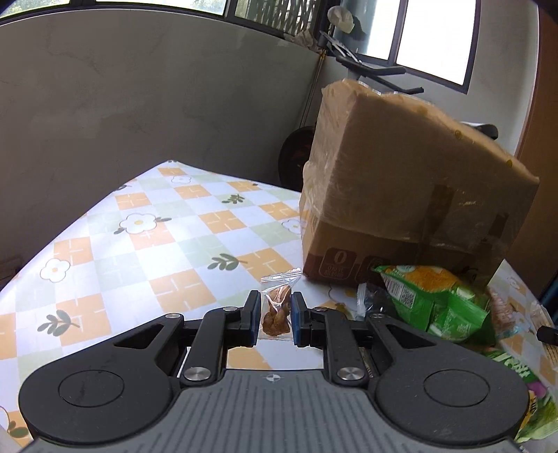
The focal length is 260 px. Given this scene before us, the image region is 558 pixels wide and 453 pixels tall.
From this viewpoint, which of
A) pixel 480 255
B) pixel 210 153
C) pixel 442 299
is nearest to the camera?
pixel 442 299

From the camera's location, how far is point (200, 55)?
0.87 meters

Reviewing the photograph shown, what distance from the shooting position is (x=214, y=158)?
1221 millimetres

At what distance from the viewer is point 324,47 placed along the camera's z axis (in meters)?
1.03

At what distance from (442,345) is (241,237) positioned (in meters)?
0.30

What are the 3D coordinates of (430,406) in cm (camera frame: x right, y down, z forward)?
(3.5, 3.9, 4.2)

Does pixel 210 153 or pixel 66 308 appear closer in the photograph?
pixel 66 308

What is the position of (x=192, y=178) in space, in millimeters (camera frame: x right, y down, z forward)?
(-164, -111, 489)

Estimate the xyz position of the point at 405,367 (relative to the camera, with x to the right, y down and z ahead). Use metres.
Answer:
(0.035, 0.036, 0.058)

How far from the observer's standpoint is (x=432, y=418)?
0.126 feet

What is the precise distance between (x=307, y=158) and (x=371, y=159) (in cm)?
114.9

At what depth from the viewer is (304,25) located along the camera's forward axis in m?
1.31

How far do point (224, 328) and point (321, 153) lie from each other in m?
0.27

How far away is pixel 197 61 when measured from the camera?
0.88m

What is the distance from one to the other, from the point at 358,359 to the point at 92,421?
7.1 cm

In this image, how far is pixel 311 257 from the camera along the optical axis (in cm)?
28.4

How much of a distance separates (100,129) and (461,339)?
1.10 meters

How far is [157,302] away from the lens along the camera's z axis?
22.7 centimetres

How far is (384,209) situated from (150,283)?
248 mm

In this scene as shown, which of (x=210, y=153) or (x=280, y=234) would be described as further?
(x=210, y=153)

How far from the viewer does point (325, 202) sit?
24.9 centimetres

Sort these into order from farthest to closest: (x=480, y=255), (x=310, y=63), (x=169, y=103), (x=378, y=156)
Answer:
(x=310, y=63)
(x=169, y=103)
(x=480, y=255)
(x=378, y=156)

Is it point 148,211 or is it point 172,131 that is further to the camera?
point 172,131
